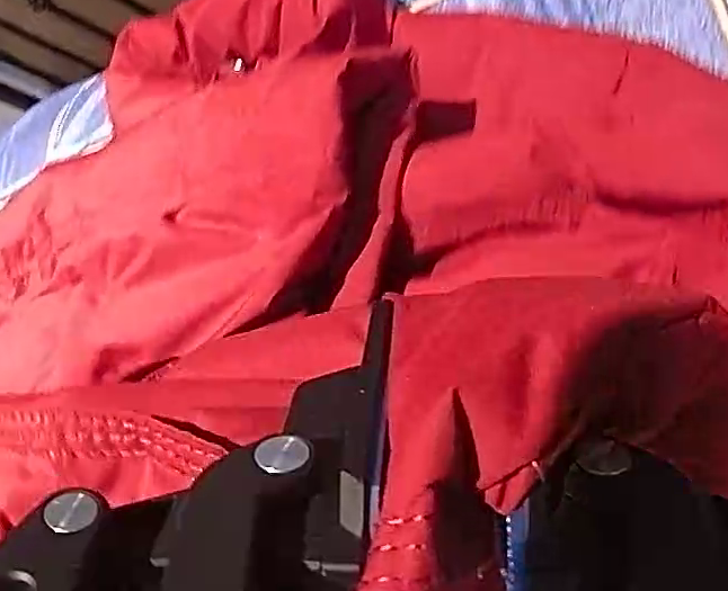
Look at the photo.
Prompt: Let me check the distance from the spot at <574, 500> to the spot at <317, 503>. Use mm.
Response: Approx. 30 mm

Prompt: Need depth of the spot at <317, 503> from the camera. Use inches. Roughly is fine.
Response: Approx. 3 in

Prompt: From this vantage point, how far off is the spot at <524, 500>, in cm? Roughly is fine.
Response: Approx. 8 cm

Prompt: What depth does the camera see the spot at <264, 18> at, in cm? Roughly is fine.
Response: Approx. 29 cm

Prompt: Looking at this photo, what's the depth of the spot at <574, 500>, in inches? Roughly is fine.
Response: Approx. 3 in

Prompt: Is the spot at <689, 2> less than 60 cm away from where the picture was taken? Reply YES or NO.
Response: YES

